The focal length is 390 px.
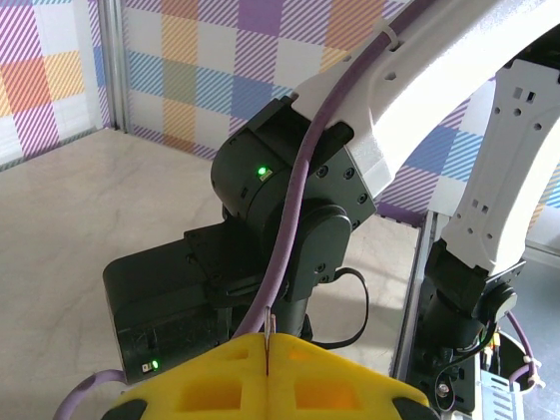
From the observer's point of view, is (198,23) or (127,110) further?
(127,110)

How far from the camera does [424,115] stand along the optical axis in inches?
8.07

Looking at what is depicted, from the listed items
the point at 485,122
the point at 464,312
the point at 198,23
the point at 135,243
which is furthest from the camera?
the point at 198,23

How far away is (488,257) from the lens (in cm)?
38.0

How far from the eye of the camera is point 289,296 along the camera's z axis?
21.5cm

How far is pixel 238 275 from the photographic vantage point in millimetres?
208

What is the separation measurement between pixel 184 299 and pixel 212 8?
2.313 feet

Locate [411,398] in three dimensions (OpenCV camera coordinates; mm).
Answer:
(21, 31, 64)

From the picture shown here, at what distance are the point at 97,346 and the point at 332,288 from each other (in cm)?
30.3

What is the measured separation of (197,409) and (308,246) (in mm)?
121

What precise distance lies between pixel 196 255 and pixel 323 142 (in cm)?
9.3

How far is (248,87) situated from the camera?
2.615 feet

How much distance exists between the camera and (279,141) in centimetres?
20.8

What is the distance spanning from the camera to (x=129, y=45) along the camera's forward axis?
854 mm

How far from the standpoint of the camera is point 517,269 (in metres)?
0.41

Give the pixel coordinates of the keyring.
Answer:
(267, 318)

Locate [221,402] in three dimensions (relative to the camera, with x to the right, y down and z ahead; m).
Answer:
(-0.011, 0.036, 0.073)

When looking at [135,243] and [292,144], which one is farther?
[135,243]
